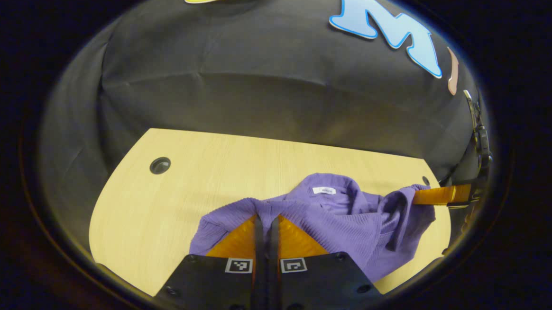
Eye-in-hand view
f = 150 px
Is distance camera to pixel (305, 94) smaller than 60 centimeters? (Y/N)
Y.
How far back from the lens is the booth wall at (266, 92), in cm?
33.1 centimeters.
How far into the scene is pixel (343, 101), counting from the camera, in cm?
32.4 centimeters.
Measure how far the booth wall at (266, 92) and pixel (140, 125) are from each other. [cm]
55.5 centimeters.
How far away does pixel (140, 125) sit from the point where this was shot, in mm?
434 millimeters.
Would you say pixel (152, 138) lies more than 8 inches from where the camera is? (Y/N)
Y.
